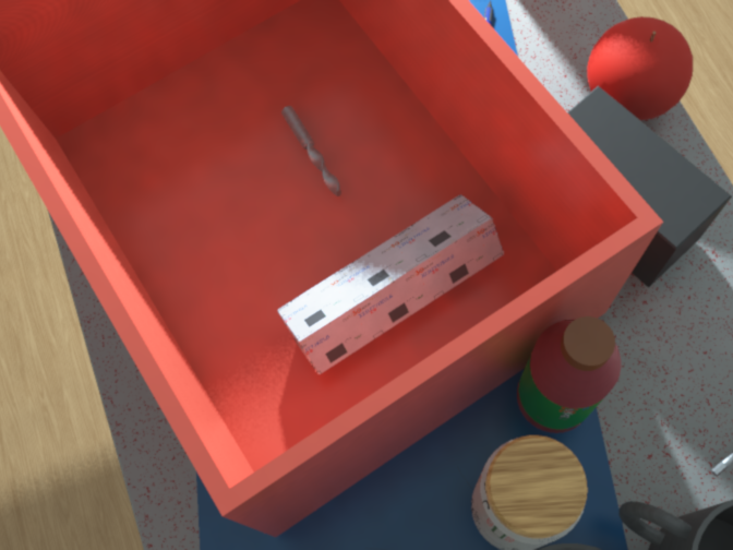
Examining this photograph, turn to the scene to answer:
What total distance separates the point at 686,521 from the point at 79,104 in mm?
569

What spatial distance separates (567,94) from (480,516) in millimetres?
375

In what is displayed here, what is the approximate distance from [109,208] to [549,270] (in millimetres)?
365

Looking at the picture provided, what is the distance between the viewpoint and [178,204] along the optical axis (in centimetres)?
70.5

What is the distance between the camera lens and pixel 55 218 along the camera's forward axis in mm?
519

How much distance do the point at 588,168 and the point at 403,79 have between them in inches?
10.40

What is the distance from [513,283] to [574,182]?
0.136 meters

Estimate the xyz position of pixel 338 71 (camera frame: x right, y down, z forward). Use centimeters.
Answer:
(-2.4, -17.9, 74.1)

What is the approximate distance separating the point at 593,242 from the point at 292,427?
25.7 centimetres

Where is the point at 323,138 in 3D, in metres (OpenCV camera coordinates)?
(-0.037, -0.116, 0.718)

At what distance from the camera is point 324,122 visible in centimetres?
72.4

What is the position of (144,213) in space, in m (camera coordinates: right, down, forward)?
(-0.184, -0.051, 0.704)

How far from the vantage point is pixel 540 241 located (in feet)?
2.161

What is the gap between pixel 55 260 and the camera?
1506mm

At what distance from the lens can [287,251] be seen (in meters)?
0.683

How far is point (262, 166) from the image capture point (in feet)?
2.337

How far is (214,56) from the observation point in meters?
0.755

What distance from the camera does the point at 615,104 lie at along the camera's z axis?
624 mm
